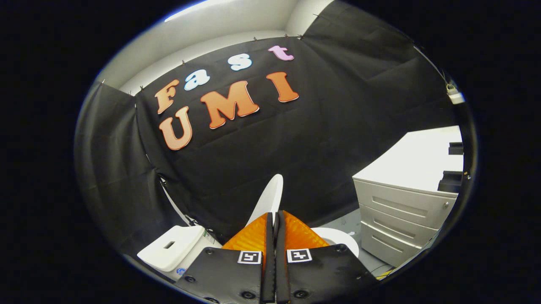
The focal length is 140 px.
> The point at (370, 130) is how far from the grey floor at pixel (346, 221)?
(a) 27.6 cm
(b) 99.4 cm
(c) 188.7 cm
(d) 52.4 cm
(b)
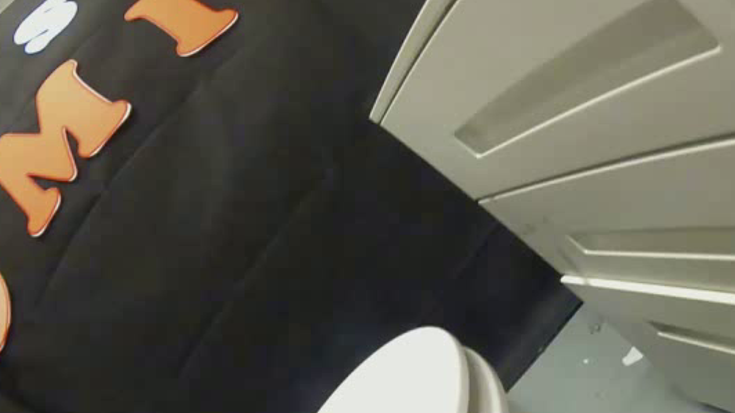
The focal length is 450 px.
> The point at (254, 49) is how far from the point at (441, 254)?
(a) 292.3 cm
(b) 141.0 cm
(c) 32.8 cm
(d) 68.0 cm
(d)
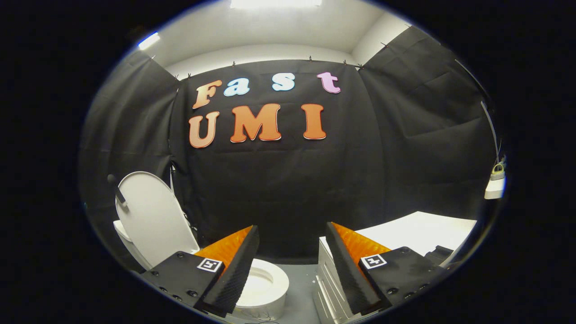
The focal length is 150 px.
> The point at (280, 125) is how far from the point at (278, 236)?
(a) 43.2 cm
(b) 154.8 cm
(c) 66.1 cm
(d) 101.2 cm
(d)
